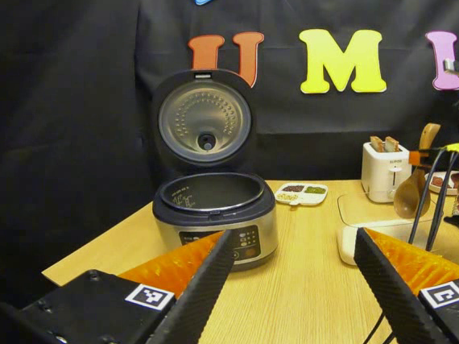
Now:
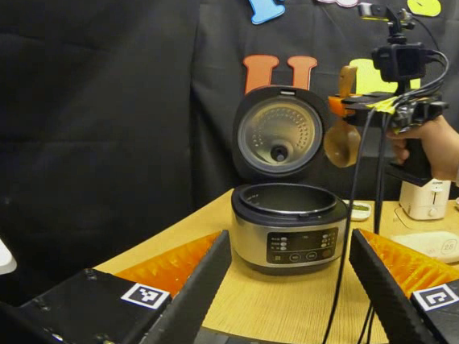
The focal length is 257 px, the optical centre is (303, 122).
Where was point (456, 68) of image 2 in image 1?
[418, 32]
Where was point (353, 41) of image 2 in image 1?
[301, 11]
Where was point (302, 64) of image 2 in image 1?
[248, 40]
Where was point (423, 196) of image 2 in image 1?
[382, 177]
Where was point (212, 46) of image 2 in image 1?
[156, 32]
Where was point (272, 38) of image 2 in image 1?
[217, 17]
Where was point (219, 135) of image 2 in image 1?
hidden
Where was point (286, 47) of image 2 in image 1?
[231, 24]
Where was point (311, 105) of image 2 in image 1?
[231, 87]
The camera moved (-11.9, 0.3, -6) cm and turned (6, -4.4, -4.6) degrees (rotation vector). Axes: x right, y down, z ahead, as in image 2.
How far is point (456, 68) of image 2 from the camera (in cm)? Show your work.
Same point in image 1: (418, 32)
Lens distortion: too large to triangulate
Depth by eye ≈ 104.1 cm
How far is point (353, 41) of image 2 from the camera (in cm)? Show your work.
Same point in image 1: (301, 11)
Lens distortion: too large to triangulate
Depth by eye ≈ 110.0 cm
